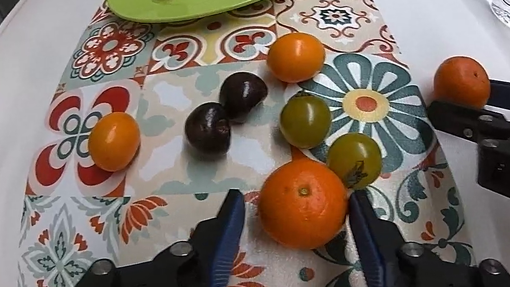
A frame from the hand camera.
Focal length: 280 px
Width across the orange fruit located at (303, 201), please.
3.7 centimeters

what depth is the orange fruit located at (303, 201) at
10.6 centimeters

